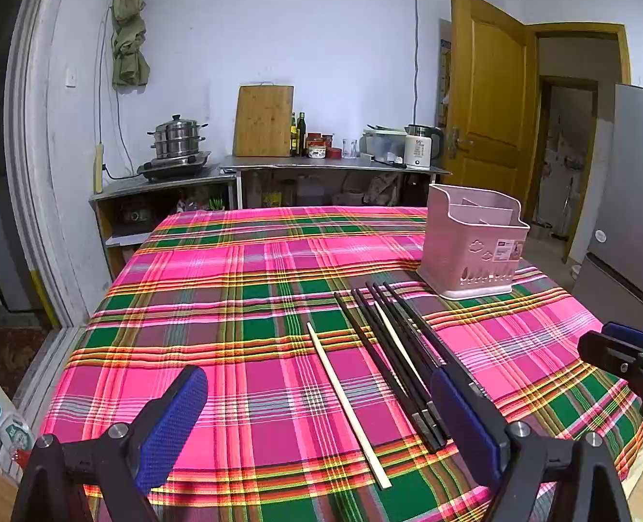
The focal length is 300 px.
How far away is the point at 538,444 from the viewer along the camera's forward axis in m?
0.05

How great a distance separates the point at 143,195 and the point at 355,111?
1316 millimetres

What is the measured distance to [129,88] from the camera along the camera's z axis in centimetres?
127.6

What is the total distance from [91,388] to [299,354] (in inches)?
8.71

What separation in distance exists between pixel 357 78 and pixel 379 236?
4.926 feet

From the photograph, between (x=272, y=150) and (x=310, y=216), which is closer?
(x=310, y=216)

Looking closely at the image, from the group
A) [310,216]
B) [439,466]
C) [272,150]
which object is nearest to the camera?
[439,466]

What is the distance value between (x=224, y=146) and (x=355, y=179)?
815mm

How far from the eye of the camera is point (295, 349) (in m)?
0.29

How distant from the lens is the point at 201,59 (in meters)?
1.34

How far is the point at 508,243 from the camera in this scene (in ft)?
1.20

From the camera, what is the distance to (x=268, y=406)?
0.736 feet

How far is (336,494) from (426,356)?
17.0 centimetres

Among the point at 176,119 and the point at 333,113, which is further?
the point at 333,113

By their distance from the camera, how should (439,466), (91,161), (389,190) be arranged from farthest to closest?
(389,190) > (91,161) > (439,466)

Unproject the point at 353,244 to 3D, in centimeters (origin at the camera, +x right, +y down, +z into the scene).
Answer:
(5.6, -3.0, 53.0)

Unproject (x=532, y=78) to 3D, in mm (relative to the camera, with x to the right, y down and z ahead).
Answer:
(1467, -1329, 1388)

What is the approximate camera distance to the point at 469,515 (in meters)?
0.13

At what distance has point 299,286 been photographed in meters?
0.40

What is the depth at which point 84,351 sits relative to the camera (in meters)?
0.25

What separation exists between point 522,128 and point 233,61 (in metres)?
1.91

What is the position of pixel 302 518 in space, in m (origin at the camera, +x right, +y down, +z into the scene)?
(-0.012, 0.166, 0.138)

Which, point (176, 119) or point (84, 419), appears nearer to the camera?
point (84, 419)
